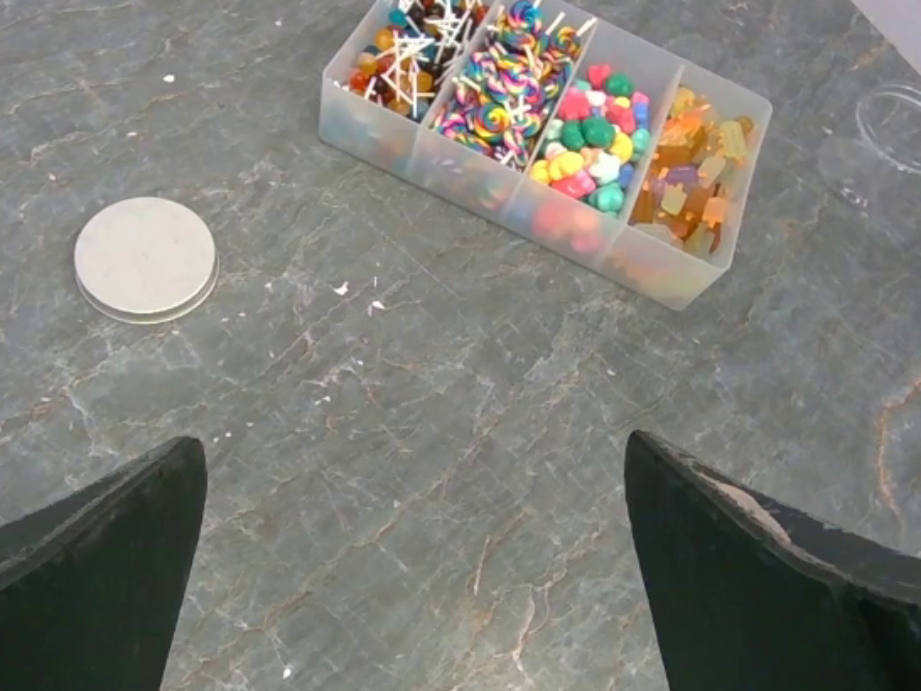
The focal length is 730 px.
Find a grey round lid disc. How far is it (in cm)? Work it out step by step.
Position in the image: (144, 257)
Edge pixels: (75, 260), (216, 260)
Size in the image = 216 - 75 = 141 px
True size ≈ 8.2 cm
Depth = focal length · true size / size in the image = 730 · 8.2 / 141 = 42.5 cm
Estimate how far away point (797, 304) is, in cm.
53.4
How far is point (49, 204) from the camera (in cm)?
45.4
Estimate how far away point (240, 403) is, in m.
0.425
